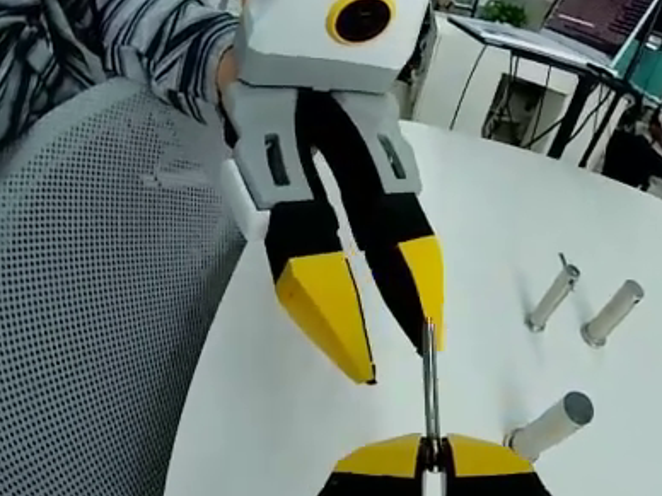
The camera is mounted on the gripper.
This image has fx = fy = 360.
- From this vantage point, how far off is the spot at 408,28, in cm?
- Looks like 12.9 cm.
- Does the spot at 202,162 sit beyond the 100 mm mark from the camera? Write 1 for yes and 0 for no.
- 1
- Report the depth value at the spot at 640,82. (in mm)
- Roughly 1083 mm from the viewpoint.
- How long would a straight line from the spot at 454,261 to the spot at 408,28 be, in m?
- It's about 0.209 m.
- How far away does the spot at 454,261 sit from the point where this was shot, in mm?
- The spot at 454,261 sits about 293 mm away.
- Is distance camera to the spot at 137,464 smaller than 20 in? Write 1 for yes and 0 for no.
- 1
